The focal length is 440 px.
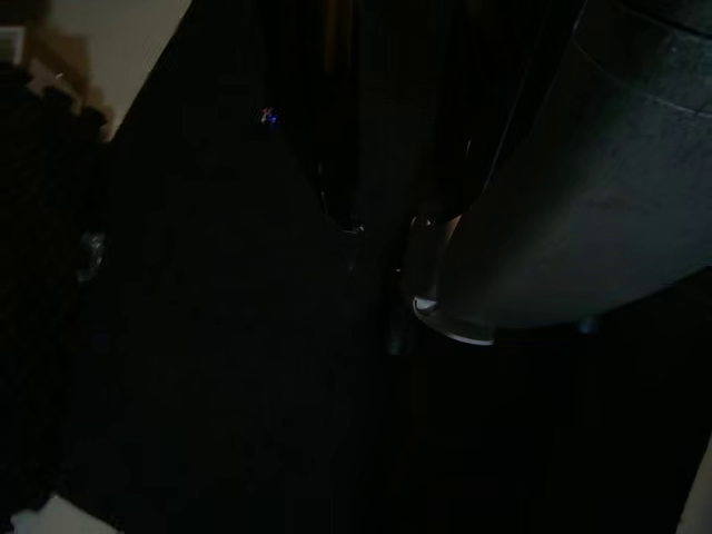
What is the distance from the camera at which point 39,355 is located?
21.21 inches

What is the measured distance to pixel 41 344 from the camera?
540mm

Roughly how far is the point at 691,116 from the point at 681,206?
0.03 meters

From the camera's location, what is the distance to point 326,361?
22.73 inches

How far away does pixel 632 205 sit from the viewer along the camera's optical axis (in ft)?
0.40

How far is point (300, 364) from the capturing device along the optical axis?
57.9 cm

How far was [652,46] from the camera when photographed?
3.67 inches

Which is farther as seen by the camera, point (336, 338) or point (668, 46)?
point (336, 338)

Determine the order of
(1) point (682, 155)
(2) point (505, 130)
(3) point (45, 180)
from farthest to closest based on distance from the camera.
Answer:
(3) point (45, 180) → (1) point (682, 155) → (2) point (505, 130)

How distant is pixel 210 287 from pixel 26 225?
0.22 metres

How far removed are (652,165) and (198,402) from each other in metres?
0.58

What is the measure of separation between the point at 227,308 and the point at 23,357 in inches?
9.54

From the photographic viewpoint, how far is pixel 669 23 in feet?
0.30

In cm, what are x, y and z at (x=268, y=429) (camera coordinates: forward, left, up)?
(56.9, 11.6, -19.6)

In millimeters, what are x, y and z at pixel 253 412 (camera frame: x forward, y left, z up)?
(574, 137, -174)

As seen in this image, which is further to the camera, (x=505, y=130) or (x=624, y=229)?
(x=624, y=229)

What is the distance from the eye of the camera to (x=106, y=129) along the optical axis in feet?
2.04

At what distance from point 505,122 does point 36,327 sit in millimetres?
623

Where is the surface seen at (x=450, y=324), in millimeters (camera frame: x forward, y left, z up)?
(294, -61, -31)

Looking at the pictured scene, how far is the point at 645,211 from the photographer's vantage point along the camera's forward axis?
12.3 centimetres

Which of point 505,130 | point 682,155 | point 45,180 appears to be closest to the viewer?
point 505,130

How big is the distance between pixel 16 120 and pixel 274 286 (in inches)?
13.93

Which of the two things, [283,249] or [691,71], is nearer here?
[691,71]
